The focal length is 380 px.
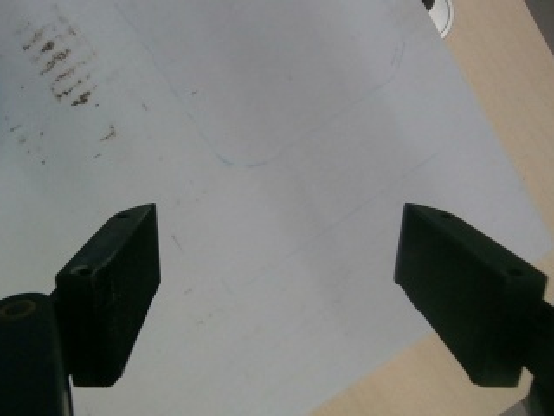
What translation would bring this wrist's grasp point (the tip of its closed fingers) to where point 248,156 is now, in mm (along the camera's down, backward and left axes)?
(-46, -180, 21)

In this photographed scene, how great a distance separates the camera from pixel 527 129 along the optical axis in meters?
0.35

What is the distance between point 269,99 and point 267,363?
211mm

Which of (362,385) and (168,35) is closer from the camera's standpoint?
(168,35)

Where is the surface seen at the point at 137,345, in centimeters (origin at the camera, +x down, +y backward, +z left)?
(11.0, -29.0, 11.1)

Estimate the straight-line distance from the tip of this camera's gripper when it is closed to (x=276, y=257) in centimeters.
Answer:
19.3

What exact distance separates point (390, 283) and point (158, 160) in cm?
21.2

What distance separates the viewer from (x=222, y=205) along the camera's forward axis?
29.3 cm

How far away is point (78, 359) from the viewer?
0.07m

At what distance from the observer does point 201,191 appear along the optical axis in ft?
0.95

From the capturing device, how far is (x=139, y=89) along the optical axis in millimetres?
277

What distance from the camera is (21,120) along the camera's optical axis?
0.868 feet

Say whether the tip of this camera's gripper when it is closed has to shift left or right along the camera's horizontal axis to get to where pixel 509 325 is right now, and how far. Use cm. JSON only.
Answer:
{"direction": "right", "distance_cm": 4.5}

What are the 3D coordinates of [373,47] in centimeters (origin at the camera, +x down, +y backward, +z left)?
(-12.6, -30.2, -7.5)

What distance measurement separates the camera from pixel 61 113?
26.9 centimetres

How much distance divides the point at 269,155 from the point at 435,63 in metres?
0.15

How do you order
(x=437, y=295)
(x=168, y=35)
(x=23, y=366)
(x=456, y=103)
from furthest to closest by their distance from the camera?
1. (x=456, y=103)
2. (x=168, y=35)
3. (x=437, y=295)
4. (x=23, y=366)

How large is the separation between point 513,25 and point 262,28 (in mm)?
221

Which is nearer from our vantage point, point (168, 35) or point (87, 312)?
point (87, 312)

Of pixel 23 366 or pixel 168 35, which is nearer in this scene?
pixel 23 366

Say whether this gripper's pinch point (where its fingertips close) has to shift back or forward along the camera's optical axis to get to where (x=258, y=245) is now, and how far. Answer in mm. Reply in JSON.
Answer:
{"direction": "forward", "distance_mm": 187}

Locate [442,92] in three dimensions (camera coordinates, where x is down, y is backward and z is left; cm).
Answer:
(-9.3, -31.4, -13.2)

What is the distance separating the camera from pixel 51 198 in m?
0.27

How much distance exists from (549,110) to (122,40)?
36.5cm

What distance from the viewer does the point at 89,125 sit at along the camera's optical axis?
0.27m

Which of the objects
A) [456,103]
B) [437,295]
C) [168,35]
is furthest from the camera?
[456,103]

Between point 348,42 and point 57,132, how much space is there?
0.23m
